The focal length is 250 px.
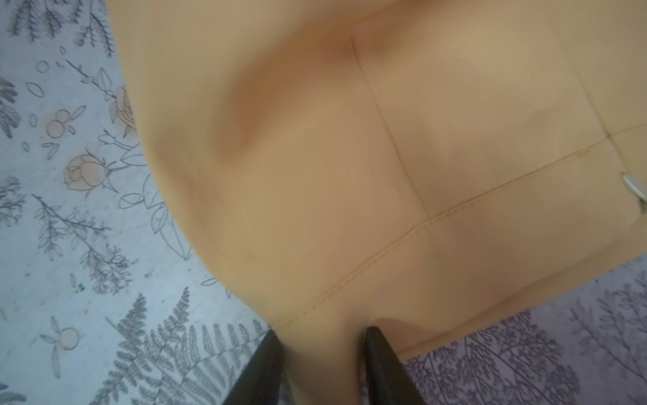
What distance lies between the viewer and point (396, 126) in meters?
0.101

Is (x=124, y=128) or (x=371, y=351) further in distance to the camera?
(x=124, y=128)

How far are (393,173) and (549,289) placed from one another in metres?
0.078

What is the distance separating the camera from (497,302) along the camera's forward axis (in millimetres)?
100

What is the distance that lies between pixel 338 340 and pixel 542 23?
0.482 ft

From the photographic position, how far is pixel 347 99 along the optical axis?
0.100m

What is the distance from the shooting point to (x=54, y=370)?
0.328 feet

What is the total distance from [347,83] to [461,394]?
0.123 metres

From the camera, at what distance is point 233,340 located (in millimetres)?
101

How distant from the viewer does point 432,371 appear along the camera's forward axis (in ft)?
0.321

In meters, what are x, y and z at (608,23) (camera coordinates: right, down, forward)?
(0.119, -0.070, 0.103)

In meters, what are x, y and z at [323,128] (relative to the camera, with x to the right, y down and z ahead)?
(0.000, -0.028, 0.099)

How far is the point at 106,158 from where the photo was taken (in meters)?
0.114

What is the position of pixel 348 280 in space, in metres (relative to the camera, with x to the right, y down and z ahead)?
(0.010, 0.029, 0.099)

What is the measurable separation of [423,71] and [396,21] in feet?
0.072

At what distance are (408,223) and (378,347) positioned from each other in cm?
4.5

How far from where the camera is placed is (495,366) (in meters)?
0.098

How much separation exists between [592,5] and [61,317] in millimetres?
256

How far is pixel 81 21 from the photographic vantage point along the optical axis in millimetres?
126
